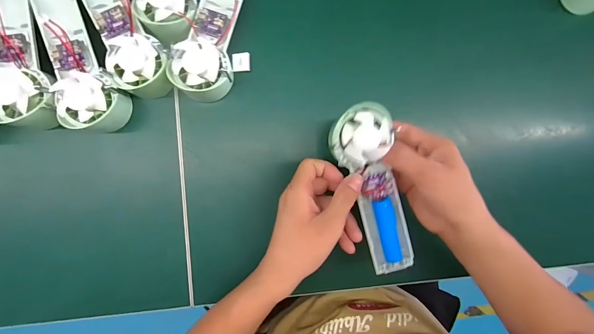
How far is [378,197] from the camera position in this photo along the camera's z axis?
29.7 cm

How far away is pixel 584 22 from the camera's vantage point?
417mm

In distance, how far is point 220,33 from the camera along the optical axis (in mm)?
316

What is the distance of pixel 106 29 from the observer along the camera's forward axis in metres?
0.30

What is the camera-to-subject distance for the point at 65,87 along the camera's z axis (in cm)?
28.1

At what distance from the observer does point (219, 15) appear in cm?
31.6

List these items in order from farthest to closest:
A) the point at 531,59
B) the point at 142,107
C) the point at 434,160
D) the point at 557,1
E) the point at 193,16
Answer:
the point at 531,59
the point at 557,1
the point at 142,107
the point at 193,16
the point at 434,160

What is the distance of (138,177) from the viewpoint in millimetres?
381

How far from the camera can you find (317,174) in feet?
1.02

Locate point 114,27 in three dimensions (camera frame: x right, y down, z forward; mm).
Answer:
(-192, -147, 305)

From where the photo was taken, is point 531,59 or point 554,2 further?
point 531,59

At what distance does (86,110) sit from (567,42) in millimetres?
653

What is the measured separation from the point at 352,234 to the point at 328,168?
7.4 centimetres

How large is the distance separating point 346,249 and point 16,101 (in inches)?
14.23

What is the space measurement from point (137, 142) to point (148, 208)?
89mm

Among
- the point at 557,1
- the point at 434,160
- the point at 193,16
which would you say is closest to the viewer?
the point at 434,160

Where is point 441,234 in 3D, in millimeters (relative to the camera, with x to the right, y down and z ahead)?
(147, 68, 293)

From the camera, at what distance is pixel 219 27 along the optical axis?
0.31 m

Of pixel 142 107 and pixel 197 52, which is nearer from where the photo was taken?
pixel 197 52

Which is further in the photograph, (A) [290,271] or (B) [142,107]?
(B) [142,107]

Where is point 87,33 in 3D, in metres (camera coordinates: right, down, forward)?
(-0.220, -0.140, 0.304)

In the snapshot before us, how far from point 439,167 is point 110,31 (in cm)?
36.1

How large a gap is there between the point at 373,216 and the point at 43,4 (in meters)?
0.41
